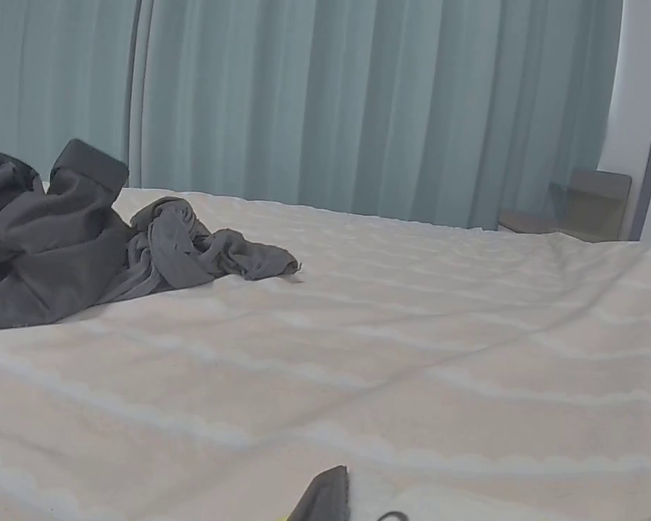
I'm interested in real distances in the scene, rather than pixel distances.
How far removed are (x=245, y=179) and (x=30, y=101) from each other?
39.18 inches

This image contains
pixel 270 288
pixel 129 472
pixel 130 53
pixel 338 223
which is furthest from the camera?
pixel 130 53

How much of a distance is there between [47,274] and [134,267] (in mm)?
86

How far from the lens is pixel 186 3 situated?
110.5 centimetres

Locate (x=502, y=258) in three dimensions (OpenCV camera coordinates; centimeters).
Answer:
(34.2, -0.6, 66.7)

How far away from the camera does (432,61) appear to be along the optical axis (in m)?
1.108

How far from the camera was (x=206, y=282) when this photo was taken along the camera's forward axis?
1.308 feet

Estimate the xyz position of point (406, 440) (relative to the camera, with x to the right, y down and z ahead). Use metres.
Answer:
(0.045, 0.102, 0.191)

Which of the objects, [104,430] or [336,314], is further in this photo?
[336,314]

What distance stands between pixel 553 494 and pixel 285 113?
1.238m

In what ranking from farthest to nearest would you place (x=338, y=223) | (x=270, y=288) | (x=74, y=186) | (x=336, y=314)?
(x=338, y=223)
(x=270, y=288)
(x=336, y=314)
(x=74, y=186)

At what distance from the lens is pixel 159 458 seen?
0.166m

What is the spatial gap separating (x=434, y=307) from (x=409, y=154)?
916 millimetres

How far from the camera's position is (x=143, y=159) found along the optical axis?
1255mm

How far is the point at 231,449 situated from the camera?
0.586 feet

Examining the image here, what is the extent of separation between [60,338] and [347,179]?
1.078 m

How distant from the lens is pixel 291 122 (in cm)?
120.0

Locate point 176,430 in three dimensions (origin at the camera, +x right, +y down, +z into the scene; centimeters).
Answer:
(-8.6, 9.5, 18.8)

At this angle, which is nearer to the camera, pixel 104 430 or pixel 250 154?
pixel 104 430

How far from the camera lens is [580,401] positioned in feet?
0.764

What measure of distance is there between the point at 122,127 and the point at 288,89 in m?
0.623

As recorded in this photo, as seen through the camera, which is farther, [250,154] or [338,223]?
[250,154]

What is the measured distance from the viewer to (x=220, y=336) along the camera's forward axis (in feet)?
0.971
